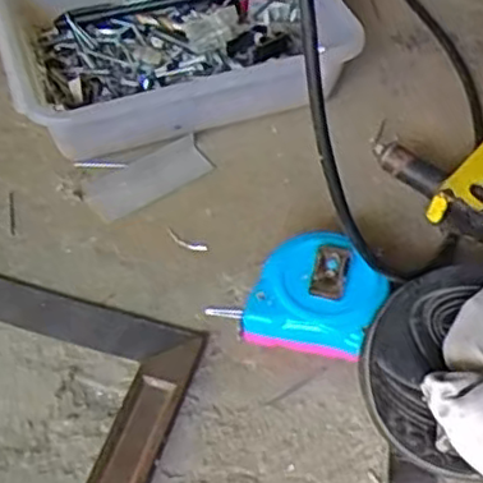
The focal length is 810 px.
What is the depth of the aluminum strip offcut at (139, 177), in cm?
51.9
